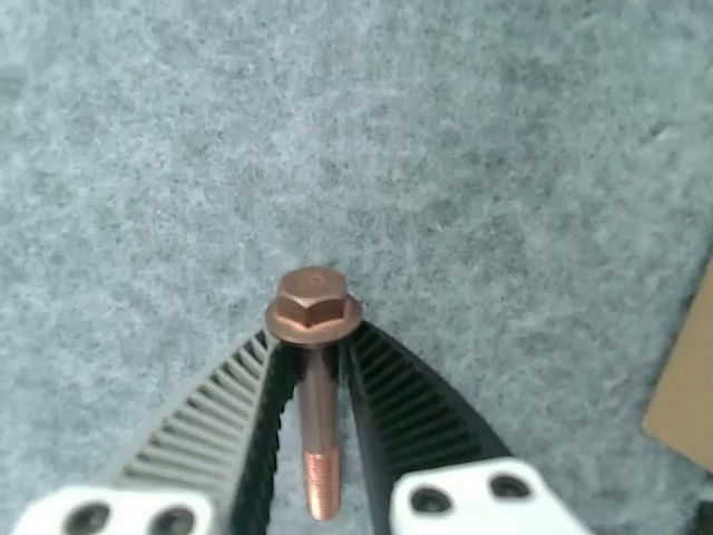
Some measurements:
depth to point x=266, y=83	12.2 cm.
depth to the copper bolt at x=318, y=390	11.5 cm.
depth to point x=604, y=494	14.2 cm.
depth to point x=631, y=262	13.4 cm.
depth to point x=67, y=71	11.8 cm.
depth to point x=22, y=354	12.6 cm.
